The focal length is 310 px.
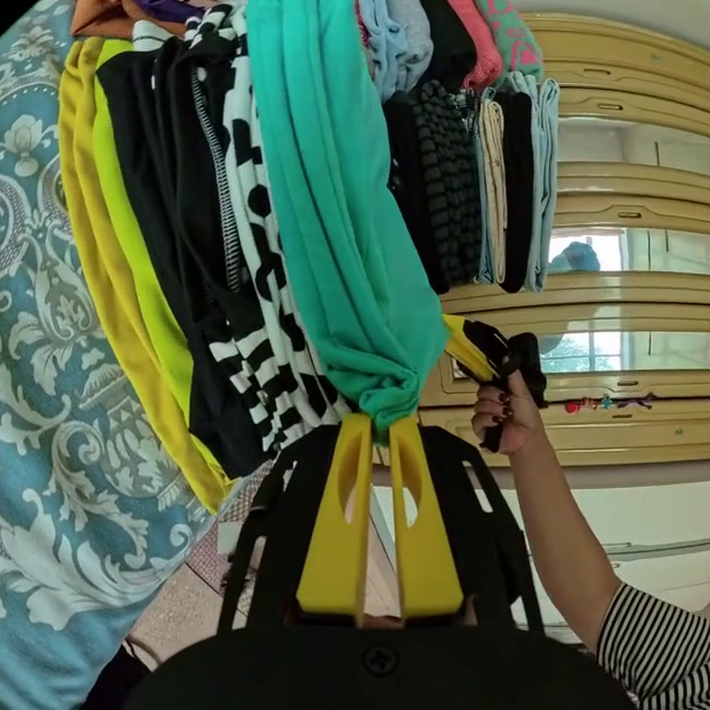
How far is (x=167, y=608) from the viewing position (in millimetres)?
621

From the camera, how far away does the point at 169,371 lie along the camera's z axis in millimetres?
193

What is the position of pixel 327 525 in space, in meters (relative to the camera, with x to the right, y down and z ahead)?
(-0.008, 0.044, 0.071)

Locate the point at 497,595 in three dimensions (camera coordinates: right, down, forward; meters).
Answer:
(0.032, 0.052, 0.049)

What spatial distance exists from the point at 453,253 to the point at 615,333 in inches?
42.66

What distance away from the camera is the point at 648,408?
1003 mm

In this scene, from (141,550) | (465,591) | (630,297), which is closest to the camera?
(465,591)

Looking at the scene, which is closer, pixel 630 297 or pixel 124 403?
pixel 124 403

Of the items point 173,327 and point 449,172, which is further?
point 449,172

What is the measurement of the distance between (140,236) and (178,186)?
5.6 cm

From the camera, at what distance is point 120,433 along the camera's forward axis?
181 millimetres

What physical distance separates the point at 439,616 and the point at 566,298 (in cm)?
142.7

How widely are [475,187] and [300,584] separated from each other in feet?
2.110

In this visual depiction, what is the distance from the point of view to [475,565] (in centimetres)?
5.7

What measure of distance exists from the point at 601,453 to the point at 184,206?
5.568 feet

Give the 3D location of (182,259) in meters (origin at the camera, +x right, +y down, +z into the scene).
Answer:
(-0.097, -0.057, 0.158)

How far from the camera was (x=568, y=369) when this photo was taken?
3.907 feet

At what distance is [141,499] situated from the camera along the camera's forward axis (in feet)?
0.577

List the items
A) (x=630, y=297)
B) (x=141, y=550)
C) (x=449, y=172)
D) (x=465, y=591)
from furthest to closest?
(x=630, y=297), (x=449, y=172), (x=141, y=550), (x=465, y=591)

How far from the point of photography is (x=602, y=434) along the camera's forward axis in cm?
112.6

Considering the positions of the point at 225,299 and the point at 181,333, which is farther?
the point at 181,333

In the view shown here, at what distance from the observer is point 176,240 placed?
6.33 inches

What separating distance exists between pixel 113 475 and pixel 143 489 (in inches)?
1.06
